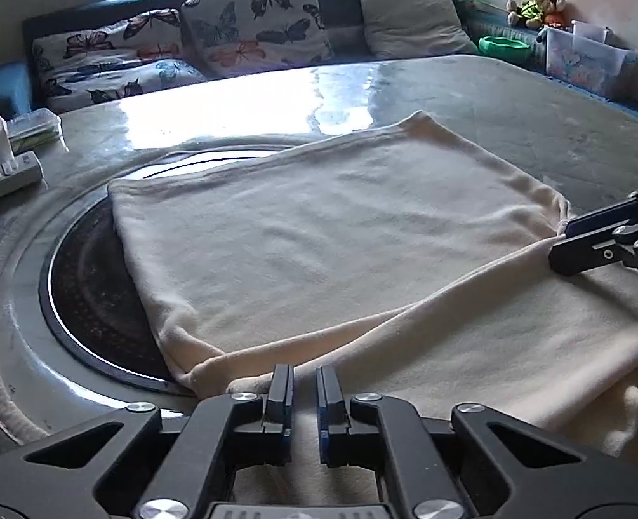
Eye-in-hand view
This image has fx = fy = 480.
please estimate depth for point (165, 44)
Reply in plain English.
In this image, the depth of point (165, 44) is roughly 168.3 centimetres.
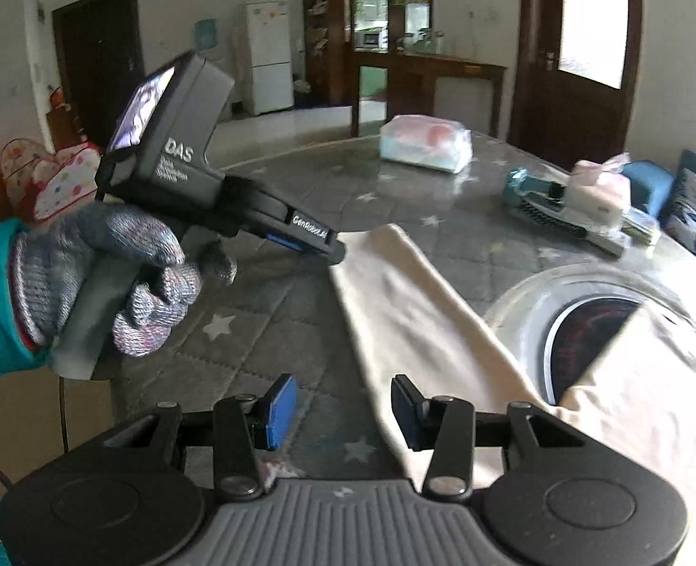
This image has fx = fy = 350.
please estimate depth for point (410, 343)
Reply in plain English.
In this image, the depth of point (410, 343) is roughly 23.5 centimetres.
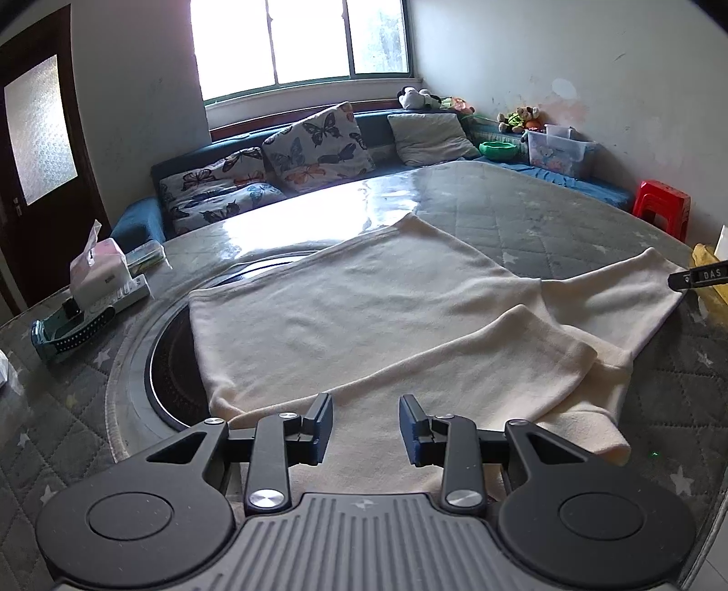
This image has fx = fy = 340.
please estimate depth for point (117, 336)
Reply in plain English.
In this image, the depth of point (117, 336) is roughly 29.3 centimetres.
